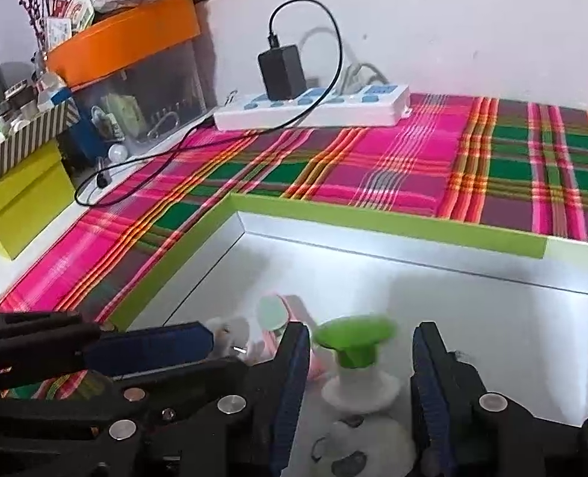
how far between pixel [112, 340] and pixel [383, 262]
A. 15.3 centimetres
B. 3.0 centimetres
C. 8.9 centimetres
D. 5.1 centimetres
A
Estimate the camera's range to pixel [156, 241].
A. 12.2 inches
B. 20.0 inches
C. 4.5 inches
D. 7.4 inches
A
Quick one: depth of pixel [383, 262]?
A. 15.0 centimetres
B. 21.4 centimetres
B
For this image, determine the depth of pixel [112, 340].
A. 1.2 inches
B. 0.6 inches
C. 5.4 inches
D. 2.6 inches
C
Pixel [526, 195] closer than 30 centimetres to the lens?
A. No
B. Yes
B
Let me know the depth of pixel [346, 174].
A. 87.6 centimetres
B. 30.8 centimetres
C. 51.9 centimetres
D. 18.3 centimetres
B
